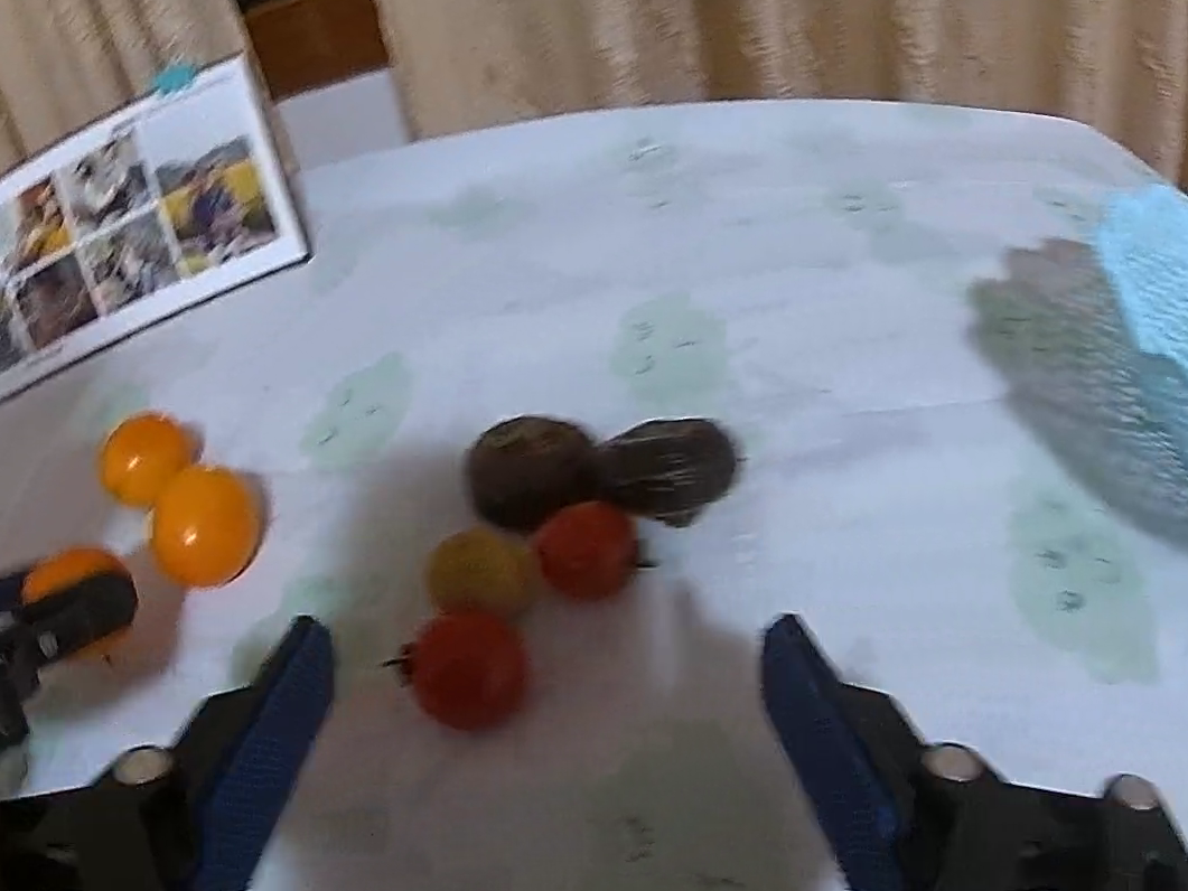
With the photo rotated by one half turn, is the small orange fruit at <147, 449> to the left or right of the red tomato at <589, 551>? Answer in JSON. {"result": "right"}
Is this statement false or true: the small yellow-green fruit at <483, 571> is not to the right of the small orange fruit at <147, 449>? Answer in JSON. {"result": "false"}
